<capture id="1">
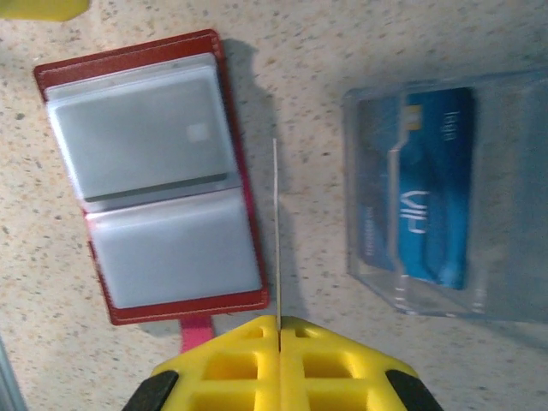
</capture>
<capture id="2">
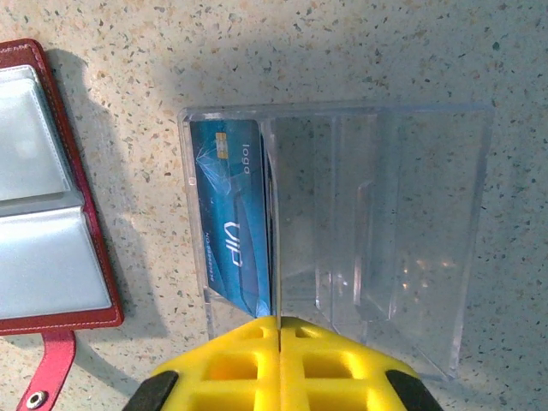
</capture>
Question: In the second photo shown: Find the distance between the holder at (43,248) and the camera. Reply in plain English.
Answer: Relative to the camera, the holder at (43,248) sits at a depth of 18.5 cm.

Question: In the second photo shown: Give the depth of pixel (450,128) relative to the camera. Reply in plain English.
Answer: The photo places pixel (450,128) at a depth of 16.0 cm.

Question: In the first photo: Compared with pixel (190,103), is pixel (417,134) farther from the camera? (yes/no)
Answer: No.

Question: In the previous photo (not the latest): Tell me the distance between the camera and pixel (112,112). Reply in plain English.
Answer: Pixel (112,112) appears at a camera distance of 17.8 cm.

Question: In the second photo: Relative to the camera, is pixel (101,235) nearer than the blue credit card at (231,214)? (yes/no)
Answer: No.

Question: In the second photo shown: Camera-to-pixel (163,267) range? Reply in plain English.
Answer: The distance from the camera to pixel (163,267) comes out to 19.4 cm.

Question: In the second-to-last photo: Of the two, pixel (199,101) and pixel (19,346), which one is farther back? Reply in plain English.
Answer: Depth comparison of pixel (199,101) and pixel (19,346): the farther is pixel (19,346).

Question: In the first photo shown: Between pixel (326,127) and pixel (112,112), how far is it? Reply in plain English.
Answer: Between pixel (112,112) and pixel (326,127), the distance is 11.5 cm.

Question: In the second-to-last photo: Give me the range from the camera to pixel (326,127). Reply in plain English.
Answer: Measured from the camera, pixel (326,127) is 18.2 cm away.

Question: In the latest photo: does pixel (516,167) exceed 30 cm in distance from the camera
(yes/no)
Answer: No.

